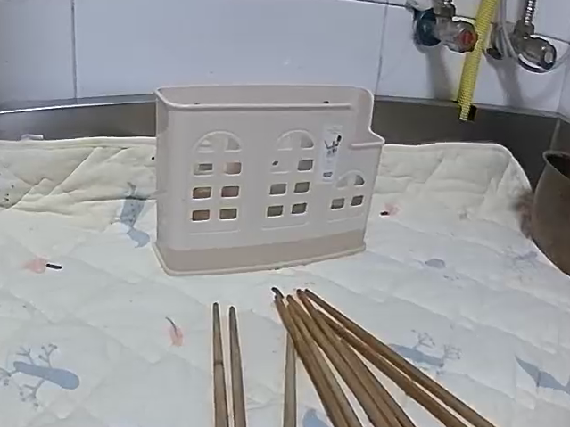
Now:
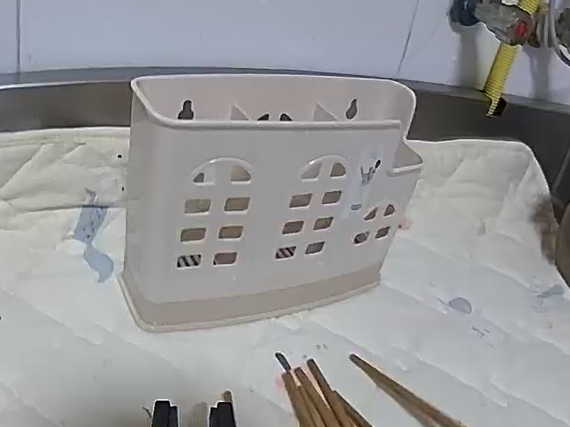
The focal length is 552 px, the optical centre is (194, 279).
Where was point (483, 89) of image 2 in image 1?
[456, 99]
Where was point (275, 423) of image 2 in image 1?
[267, 331]
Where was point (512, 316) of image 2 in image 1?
[484, 271]
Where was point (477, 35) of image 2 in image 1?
[441, 53]
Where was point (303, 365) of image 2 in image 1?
[293, 293]
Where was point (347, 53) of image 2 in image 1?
[330, 77]
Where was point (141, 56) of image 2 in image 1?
[167, 85]
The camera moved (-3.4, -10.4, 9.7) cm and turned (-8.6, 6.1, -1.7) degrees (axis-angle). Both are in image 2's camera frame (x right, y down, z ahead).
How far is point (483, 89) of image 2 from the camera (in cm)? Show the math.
Match in image 1: (456, 99)
Lens distortion: too large to triangulate
Depth ~ 49.6 cm
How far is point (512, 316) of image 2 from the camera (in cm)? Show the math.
Match in image 1: (484, 271)
Lens distortion: too large to triangulate
Depth ~ 39.9 cm
